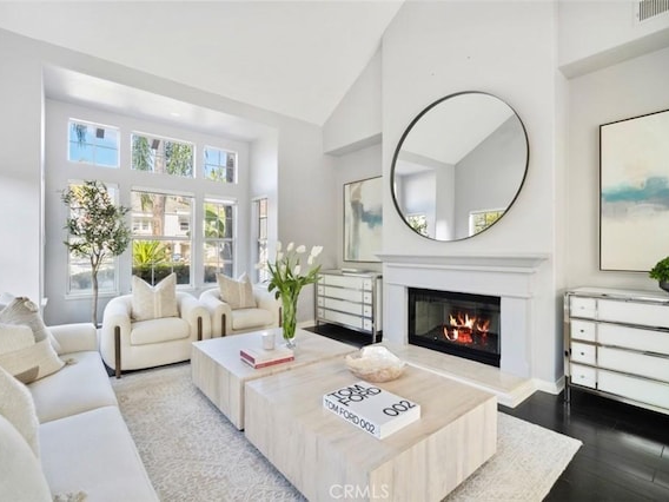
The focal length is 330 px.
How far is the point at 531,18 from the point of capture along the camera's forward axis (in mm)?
2992

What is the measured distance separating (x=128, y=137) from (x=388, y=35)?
3.83 metres

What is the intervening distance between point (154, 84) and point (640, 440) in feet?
18.2

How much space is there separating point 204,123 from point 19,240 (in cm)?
274

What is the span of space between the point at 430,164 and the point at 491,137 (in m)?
0.69

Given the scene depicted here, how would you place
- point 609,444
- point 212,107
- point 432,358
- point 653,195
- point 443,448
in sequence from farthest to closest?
point 212,107 → point 432,358 → point 653,195 → point 609,444 → point 443,448

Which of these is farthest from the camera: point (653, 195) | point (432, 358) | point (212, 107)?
point (212, 107)

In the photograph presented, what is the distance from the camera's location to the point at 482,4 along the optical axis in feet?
10.9

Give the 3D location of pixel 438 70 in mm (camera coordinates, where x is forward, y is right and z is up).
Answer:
(3667, 1148, 2005)

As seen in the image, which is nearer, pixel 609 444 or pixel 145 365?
pixel 609 444

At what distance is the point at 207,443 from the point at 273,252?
3397 millimetres

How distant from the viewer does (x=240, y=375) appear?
81.6 inches

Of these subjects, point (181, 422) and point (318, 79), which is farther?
point (318, 79)

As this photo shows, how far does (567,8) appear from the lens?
9.50 feet

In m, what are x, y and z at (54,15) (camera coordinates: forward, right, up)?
(3.15, -2.78, 2.33)

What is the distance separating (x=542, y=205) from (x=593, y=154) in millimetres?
685

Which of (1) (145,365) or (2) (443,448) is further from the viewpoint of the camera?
(1) (145,365)

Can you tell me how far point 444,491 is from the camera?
1.51 metres

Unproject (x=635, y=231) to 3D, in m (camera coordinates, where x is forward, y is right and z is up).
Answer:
(2.79, 2.48, 0.16)

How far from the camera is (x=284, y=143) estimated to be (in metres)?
5.05

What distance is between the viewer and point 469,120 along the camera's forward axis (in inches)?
136

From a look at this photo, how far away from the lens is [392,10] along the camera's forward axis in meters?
4.07

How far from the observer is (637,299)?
7.81 ft
